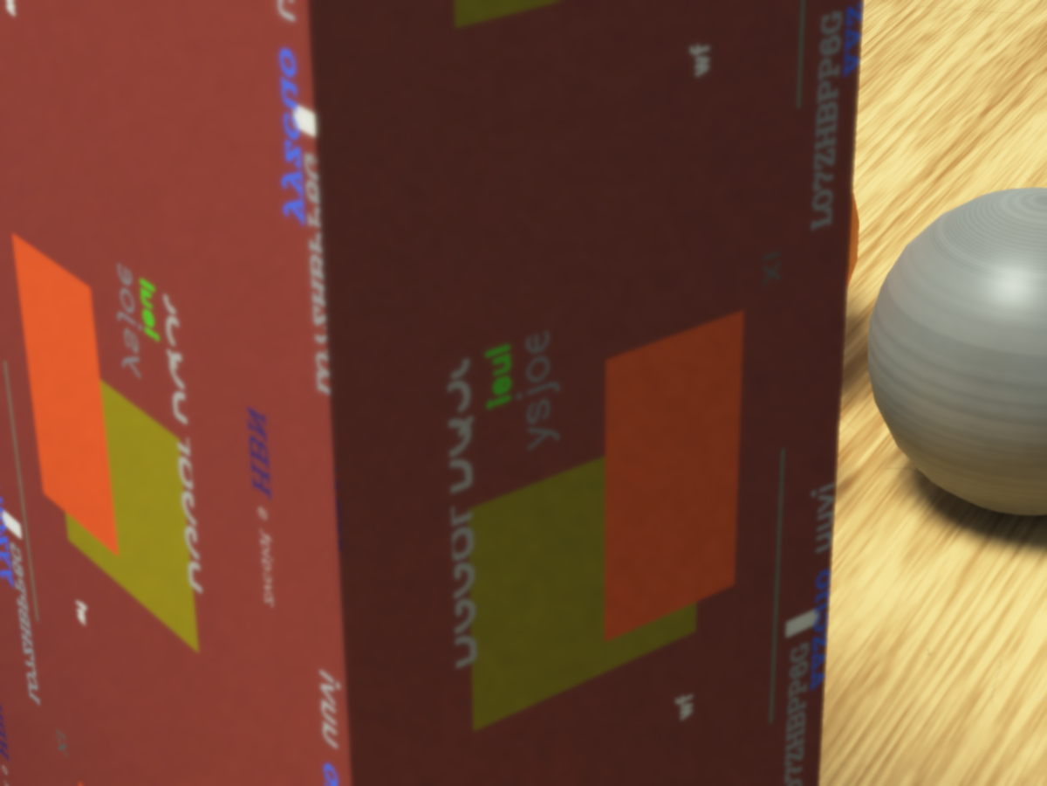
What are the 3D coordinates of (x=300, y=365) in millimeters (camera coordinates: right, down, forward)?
(-20, -2, 214)

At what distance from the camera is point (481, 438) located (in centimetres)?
22.5

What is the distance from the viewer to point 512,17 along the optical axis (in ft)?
0.684

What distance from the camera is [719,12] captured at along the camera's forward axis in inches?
8.79

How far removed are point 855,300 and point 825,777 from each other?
0.165 meters

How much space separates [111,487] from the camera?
258 millimetres

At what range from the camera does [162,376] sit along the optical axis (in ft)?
0.784

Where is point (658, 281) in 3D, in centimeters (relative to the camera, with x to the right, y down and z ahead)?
(1.3, -1.1, 23.2)

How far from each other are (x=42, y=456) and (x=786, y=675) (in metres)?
0.088

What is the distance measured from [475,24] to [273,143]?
0.020 metres

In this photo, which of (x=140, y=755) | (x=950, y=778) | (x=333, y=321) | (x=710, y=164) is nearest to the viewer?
(x=333, y=321)

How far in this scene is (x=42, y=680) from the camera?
29.4cm

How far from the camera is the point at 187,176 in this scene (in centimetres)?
22.2

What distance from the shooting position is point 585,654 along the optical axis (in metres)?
0.245

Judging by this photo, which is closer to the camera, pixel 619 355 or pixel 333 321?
pixel 333 321

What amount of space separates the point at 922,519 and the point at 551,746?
0.186 meters

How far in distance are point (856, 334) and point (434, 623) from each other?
268 mm

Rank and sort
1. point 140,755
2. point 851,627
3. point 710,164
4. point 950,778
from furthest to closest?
point 851,627
point 950,778
point 140,755
point 710,164

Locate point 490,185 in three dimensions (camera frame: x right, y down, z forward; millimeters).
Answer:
(-3, -19, 214)

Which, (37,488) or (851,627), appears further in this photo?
(851,627)

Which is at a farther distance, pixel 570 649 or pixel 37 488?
pixel 37 488

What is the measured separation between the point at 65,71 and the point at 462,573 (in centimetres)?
6.4

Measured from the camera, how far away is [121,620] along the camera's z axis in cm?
26.7
